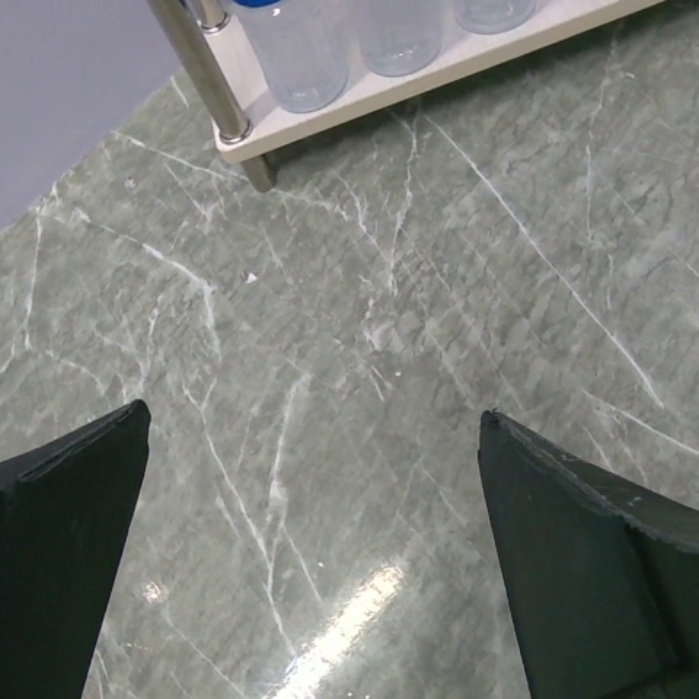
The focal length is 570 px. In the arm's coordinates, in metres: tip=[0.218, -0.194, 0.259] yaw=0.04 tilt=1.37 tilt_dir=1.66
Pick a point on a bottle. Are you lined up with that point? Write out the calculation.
Bottle: at (300, 50)
Where the gripper would land if lowered vertically: (422, 556)
Gap right in the picture ≈ -0.055 m
Gap up in the picture ≈ 0.343 m
Picture right, in the arm's axes = (cos(yaw), sin(yaw)) = (cos(0.04), sin(0.04)) = (0.999, 0.040)
Picture up, in the arm's axes = (-sin(yaw), cos(yaw)) = (-0.040, 0.999)
Move = gap right × picture right + gap up × picture up = -0.055 × (0.999, 0.040) + 0.343 × (-0.040, 0.999) = (-0.069, 0.340) m
New position = tip + move = (0.218, -0.194) + (-0.069, 0.340) = (0.149, 0.146) m
Length of the move = √((-0.069)² + 0.340²) = 0.347 m
Lined up (within 0.02 m)? 0.347 ≥ 0.02, so no
